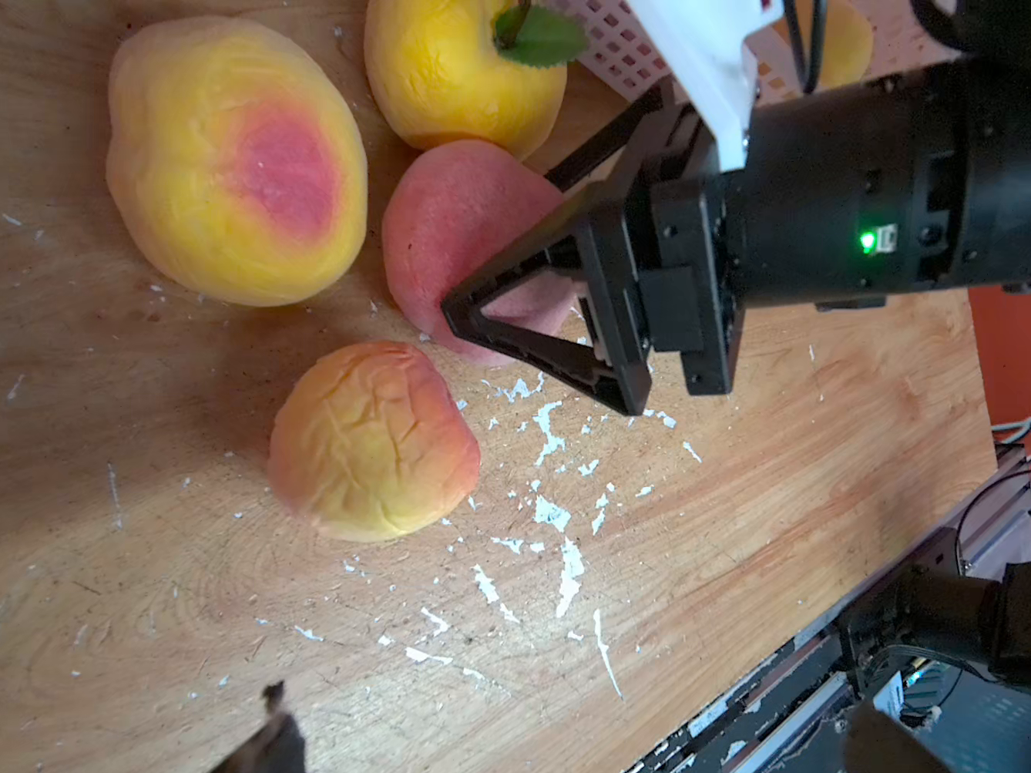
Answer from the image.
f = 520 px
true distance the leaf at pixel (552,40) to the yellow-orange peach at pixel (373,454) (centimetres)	15.7
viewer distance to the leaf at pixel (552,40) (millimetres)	193
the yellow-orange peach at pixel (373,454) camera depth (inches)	6.6
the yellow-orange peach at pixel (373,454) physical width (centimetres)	6.7
